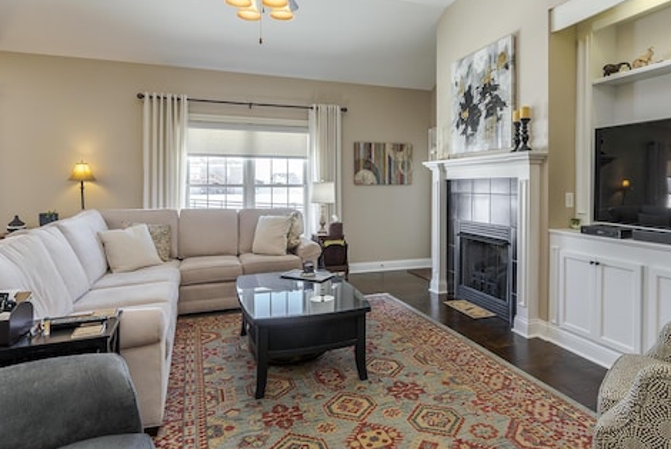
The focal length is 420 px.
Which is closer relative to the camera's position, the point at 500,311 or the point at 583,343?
the point at 583,343

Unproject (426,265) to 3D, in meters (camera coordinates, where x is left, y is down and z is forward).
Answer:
(-1.41, 0.61, 6.42)

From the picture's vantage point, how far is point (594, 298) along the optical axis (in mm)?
2940

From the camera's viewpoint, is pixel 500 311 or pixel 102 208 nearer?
pixel 500 311

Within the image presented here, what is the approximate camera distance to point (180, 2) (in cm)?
449

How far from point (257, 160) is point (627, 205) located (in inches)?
175

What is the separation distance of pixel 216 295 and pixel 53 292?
165 centimetres

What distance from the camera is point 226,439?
7.27 ft

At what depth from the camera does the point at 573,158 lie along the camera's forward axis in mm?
3306

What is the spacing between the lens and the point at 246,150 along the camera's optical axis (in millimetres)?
5803

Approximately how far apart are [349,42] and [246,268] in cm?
306

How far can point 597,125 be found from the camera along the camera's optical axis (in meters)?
3.17

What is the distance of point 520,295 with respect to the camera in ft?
11.6

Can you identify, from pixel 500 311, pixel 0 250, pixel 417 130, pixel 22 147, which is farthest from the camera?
pixel 417 130

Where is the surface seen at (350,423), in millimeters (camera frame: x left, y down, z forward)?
(-89, 1030, 2282)

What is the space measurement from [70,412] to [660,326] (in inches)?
121

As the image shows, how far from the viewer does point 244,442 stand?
2.18 m

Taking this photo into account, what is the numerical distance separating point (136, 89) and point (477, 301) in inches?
187

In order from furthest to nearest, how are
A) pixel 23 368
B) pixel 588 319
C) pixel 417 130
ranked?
pixel 417 130, pixel 588 319, pixel 23 368

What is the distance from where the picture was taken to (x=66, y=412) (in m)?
1.47

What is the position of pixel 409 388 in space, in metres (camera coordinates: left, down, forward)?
(-0.46, 0.99, 2.63)

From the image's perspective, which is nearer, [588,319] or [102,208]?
[588,319]

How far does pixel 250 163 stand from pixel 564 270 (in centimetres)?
416
